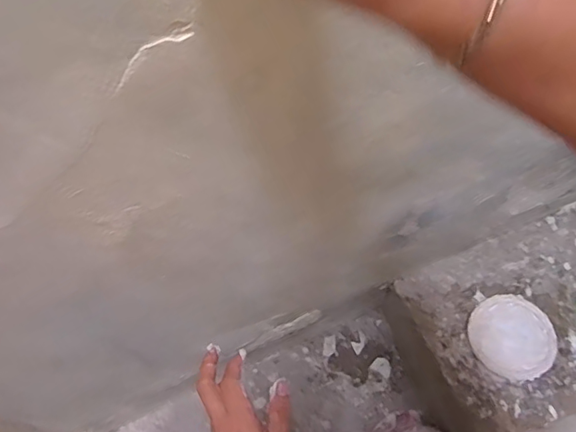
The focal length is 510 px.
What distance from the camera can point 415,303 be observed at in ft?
3.570

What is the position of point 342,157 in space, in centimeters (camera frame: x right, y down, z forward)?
(6.1, -6.6, 57.2)

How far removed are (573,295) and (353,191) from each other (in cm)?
71.2

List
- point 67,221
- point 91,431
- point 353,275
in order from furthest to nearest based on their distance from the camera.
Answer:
1. point 91,431
2. point 353,275
3. point 67,221

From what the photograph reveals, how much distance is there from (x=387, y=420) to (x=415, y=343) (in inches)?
8.84

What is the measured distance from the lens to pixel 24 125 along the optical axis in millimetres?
352

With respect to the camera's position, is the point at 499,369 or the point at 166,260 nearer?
the point at 166,260

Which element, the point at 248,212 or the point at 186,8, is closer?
the point at 186,8

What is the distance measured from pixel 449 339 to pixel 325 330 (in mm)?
326

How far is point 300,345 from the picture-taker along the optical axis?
126.2 cm

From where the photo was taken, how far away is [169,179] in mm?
475

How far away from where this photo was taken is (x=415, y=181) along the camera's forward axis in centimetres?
73.3

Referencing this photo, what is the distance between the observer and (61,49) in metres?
0.315

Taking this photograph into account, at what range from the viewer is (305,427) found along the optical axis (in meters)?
1.188

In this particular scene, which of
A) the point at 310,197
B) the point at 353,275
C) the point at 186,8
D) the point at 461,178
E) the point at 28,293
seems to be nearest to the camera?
the point at 186,8

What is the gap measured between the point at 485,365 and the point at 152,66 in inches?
36.78

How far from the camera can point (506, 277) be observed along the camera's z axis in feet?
3.676

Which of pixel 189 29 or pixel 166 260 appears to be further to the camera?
pixel 166 260

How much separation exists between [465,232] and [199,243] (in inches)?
24.37

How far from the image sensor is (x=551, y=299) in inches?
43.21

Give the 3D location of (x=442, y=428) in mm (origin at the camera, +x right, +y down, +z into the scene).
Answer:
(332, 456, 1090)

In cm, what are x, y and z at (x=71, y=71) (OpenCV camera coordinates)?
(-14.1, -9.4, 33.1)

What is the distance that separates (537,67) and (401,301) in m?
0.919
